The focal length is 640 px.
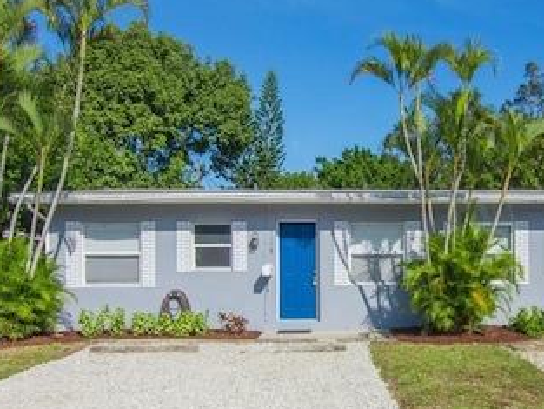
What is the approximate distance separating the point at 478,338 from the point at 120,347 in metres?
5.84

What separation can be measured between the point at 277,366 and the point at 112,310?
14.8 ft

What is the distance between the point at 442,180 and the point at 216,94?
58.0 feet

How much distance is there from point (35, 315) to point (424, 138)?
23.8 ft

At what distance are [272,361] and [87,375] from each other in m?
2.41

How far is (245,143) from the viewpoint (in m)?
30.0

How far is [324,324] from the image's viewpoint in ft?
38.1

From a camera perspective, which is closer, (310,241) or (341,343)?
(341,343)

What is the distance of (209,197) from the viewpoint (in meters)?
11.6

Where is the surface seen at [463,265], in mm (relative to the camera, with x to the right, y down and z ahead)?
(3104, 977, 9984)

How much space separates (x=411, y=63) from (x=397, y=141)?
189 cm

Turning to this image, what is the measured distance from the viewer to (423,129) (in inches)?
425

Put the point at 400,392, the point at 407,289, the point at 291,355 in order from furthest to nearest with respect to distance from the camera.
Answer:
the point at 407,289, the point at 291,355, the point at 400,392

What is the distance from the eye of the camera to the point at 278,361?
9.00m

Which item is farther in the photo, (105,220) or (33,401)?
(105,220)

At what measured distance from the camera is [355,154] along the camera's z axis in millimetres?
28250

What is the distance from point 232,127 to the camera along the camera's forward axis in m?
29.5

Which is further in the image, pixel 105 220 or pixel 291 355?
pixel 105 220

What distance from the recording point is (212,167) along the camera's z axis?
30427 mm

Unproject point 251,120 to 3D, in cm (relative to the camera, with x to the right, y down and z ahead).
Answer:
(-85, -381, 3048)

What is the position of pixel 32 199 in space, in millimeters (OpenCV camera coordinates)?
(-4237, -49, 12309)

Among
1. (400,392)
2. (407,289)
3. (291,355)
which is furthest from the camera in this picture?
(407,289)

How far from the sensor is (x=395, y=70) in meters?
10.5
